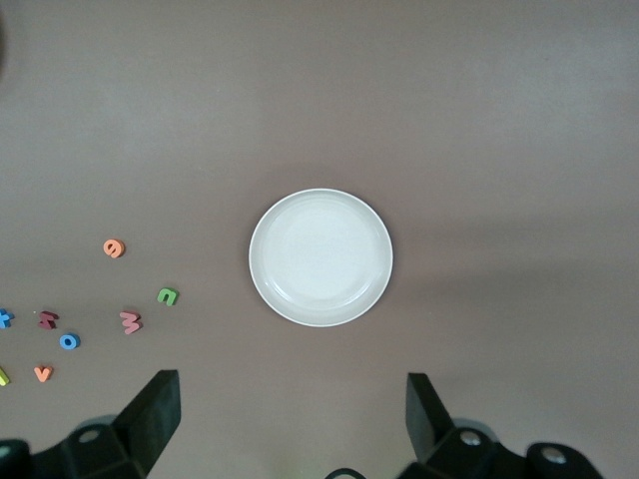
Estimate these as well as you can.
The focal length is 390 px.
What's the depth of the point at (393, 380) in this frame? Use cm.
It's 60.0 centimetres away.
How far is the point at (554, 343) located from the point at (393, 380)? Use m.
Looks like 0.251 metres.
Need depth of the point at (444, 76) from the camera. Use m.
Around 0.505 metres.
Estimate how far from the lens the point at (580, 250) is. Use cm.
55.4 centimetres, roughly.
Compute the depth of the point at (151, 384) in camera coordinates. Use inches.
The point at (151, 384) sits about 5.3 inches away.
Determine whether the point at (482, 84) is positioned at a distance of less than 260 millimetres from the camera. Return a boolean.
False
